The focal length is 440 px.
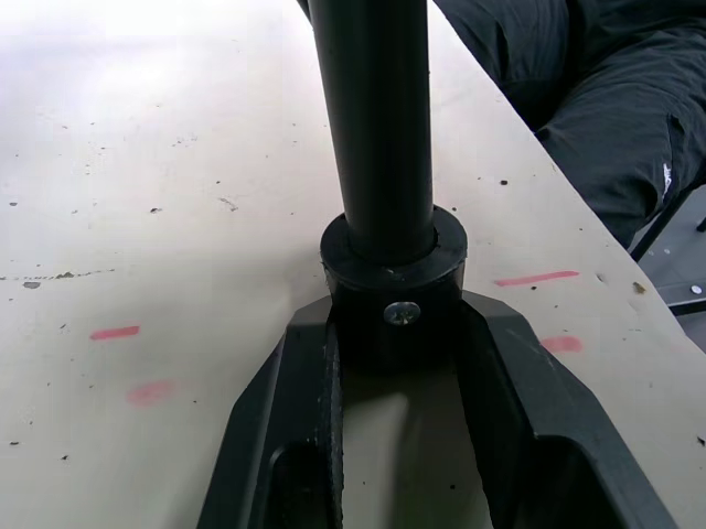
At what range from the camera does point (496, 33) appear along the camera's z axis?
1.895 feet

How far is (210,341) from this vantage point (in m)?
0.10

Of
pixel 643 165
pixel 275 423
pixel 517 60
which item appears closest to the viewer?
pixel 275 423

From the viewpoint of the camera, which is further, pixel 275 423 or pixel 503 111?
pixel 503 111

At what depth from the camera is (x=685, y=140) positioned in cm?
47.0

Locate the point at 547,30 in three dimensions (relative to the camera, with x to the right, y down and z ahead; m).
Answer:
(0.281, -0.329, 0.601)

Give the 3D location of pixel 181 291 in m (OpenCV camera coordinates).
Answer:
(-0.043, 0.007, 0.112)

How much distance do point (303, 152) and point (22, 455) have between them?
0.372 ft

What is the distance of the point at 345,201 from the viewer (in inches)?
3.06

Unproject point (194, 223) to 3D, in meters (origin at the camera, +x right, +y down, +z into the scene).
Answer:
(-0.046, -0.012, 0.130)

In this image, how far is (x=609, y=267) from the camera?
11.5 cm

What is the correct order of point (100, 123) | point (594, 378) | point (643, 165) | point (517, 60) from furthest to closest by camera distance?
point (517, 60), point (643, 165), point (100, 123), point (594, 378)

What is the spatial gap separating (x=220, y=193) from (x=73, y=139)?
0.07 m

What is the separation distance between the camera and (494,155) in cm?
15.0

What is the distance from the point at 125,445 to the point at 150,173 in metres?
0.09

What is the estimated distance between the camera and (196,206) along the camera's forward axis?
0.14 m

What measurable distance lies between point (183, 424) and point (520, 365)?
0.07 metres

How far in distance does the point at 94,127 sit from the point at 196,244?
8.5 centimetres

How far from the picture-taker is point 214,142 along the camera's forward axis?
0.518 ft

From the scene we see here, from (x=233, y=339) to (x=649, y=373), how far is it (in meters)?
0.09

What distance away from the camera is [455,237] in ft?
0.27

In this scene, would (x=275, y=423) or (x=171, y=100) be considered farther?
(x=171, y=100)

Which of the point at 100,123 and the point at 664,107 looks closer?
the point at 100,123
